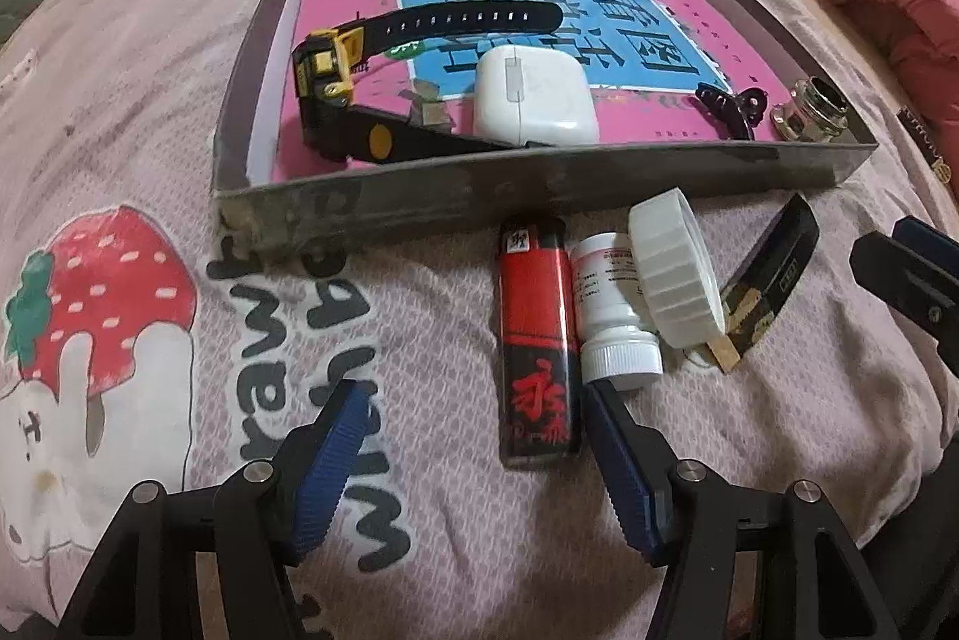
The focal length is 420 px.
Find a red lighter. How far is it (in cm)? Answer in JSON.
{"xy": [536, 350], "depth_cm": 12.4}
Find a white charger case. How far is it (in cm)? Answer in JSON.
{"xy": [534, 96], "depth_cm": 13.3}
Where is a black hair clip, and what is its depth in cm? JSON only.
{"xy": [729, 106], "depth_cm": 15.7}
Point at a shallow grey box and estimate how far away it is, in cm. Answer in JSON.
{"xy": [418, 205], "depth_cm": 12.3}
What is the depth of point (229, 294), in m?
0.12
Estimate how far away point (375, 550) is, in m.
0.10
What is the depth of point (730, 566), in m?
0.05
